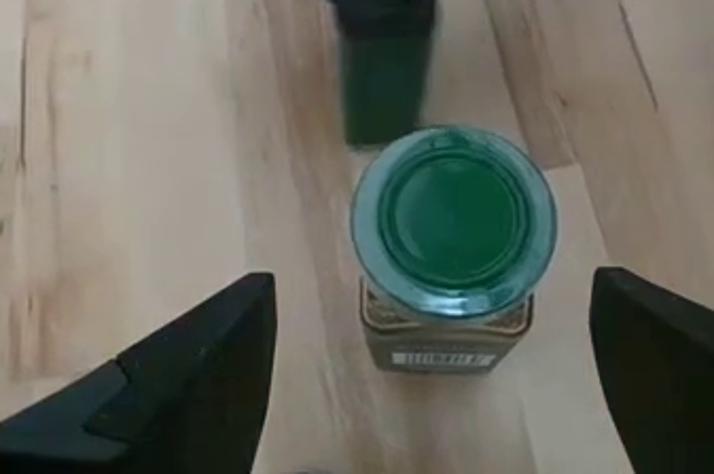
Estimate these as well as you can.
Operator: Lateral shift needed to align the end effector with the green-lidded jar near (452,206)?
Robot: 7 millimeters to the right.
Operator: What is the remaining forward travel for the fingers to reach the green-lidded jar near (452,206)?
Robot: 45 millimeters.
